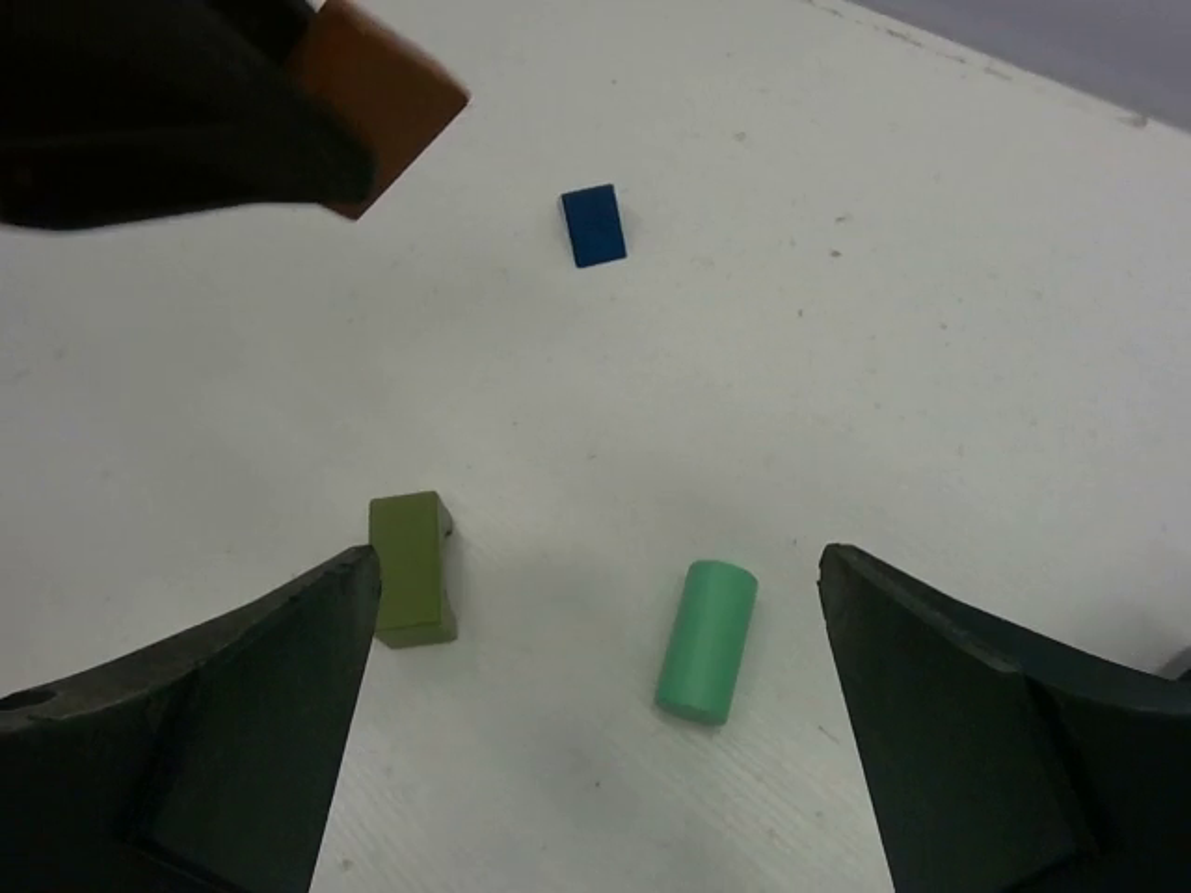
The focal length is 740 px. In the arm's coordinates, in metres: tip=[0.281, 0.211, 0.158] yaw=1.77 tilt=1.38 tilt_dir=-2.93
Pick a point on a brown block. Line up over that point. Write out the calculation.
Brown block: at (369, 75)
Going straight down, the gripper lands at: (641, 702)
Gap right in the image ≈ -0.057 m
Gap up in the image ≈ 0.118 m
Image right, in the arm's axes = (cos(yaw), sin(yaw)) = (cos(1.77), sin(1.77)) = (-0.198, 0.980)
Image up, in the arm's axes = (-sin(yaw), cos(yaw)) = (-0.980, -0.198)
Move = gap right * image right + gap up * image up = -0.057 * (-0.198, 0.980) + 0.118 * (-0.980, -0.198) = (-0.104, -0.079) m
Target = tip + move = (0.281, 0.211) + (-0.104, -0.079) = (0.177, 0.132) m
Length of the move = sqrt((-0.104)^2 + (-0.079)^2) = 0.131 m
Already lined up (within 0.02 m)? 0.131 >= 0.02, so no
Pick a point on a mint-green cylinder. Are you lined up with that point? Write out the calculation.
Mint-green cylinder: at (700, 668)
Going straight down, the gripper lands at: (641, 702)
Gap right in the image ≈ 0.023 m
Gap up in the image ≈ 0.008 m
Image right, in the arm's axes = (cos(yaw), sin(yaw)) = (cos(1.77), sin(1.77)) = (-0.198, 0.980)
Image up, in the arm's axes = (-sin(yaw), cos(yaw)) = (-0.980, -0.198)
Move = gap right * image right + gap up * image up = 0.023 * (-0.198, 0.980) + 0.008 * (-0.980, -0.198) = (-0.012, 0.021) m
Target = tip + move = (0.281, 0.211) + (-0.012, 0.021) = (0.269, 0.232) m
Length of the move = sqrt((-0.012)^2 + 0.021^2) = 0.024 m
Lined up (within 0.02 m)? 0.024 >= 0.02, so no
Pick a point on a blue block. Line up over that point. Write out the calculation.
Blue block: at (592, 218)
Going straight down, the gripper lands at: (641, 702)
Gap right in the image ≈ -0.021 m
Gap up in the image ≈ 0.257 m
Image right, in the arm's axes = (cos(yaw), sin(yaw)) = (cos(1.77), sin(1.77)) = (-0.198, 0.980)
Image up, in the arm's axes = (-sin(yaw), cos(yaw)) = (-0.980, -0.198)
Move = gap right * image right + gap up * image up = -0.021 * (-0.198, 0.980) + 0.257 * (-0.980, -0.198) = (-0.248, -0.071) m
Target = tip + move = (0.281, 0.211) + (-0.248, -0.071) = (0.033, 0.140) m
Length of the move = sqrt((-0.248)^2 + (-0.071)^2) = 0.258 m
Already lined up (within 0.02 m)? 0.258 >= 0.02, so no
